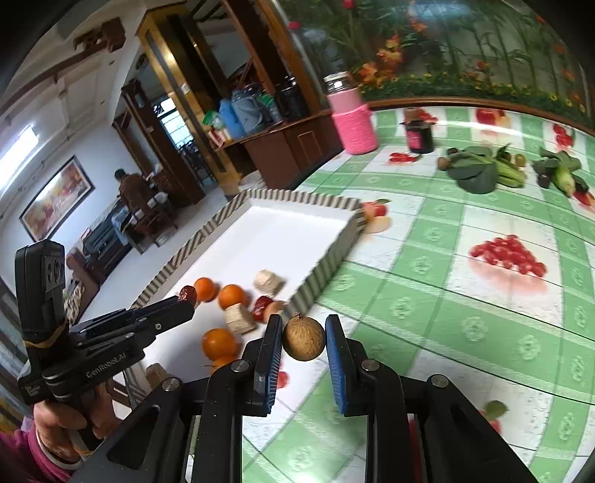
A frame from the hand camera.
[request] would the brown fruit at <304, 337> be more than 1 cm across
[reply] yes
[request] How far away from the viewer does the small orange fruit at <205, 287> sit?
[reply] 26.6 cm
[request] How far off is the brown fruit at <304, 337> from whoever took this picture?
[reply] 10.7 cm
